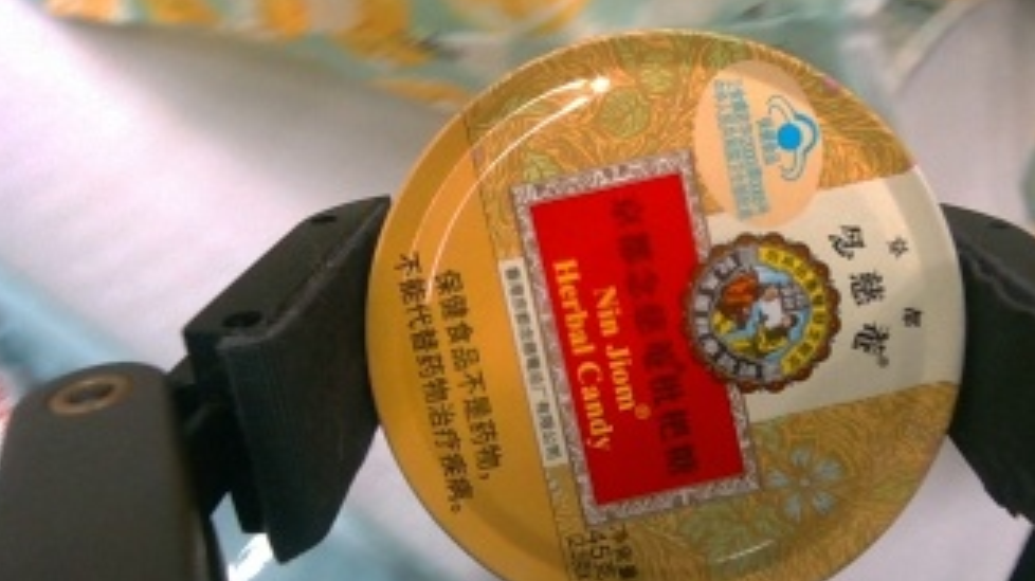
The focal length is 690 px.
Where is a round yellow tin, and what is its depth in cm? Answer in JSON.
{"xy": [665, 293], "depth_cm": 7.6}
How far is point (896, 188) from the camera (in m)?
0.078
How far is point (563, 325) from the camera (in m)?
0.076
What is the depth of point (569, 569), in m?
0.080
